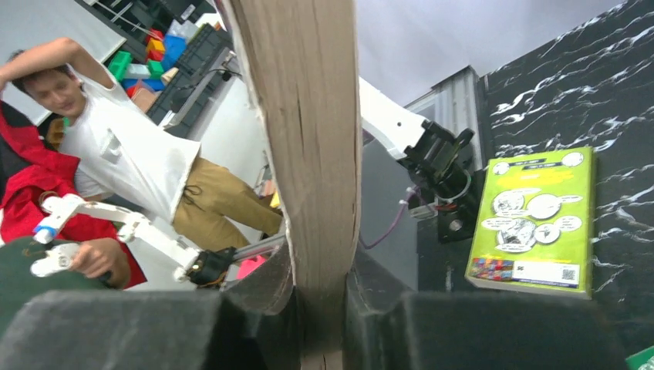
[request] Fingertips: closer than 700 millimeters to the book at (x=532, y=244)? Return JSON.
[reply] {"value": true}
